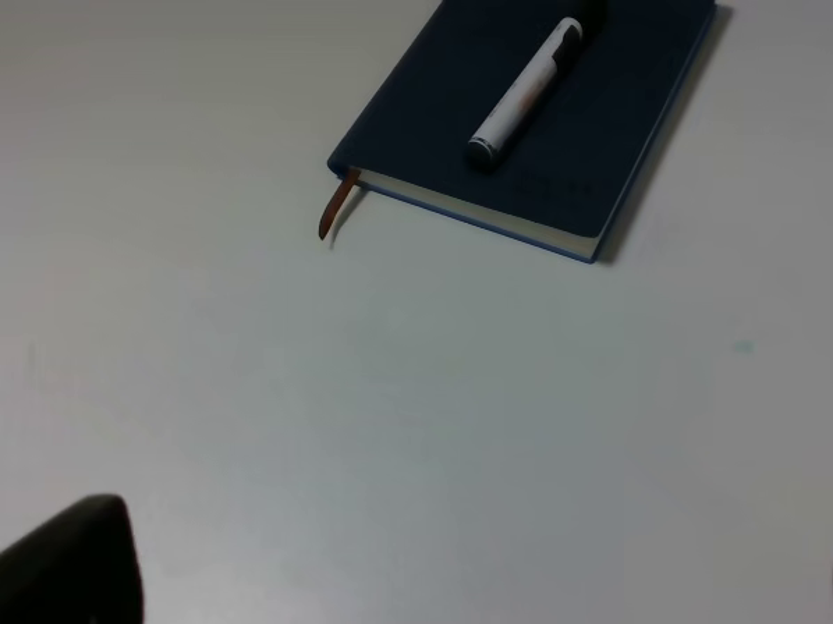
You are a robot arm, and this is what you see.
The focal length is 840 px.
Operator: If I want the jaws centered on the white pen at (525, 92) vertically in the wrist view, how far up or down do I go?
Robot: Up 0.8 in
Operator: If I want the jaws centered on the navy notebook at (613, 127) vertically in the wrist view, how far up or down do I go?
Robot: Up 0.2 in
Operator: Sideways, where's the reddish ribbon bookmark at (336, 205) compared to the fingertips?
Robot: Left 2.4 in
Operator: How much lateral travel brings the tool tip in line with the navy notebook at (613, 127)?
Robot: Right 3.2 in
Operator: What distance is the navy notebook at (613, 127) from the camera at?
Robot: 17.3 in
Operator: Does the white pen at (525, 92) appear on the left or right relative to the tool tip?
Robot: Right
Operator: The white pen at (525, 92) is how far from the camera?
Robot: 17.2 in
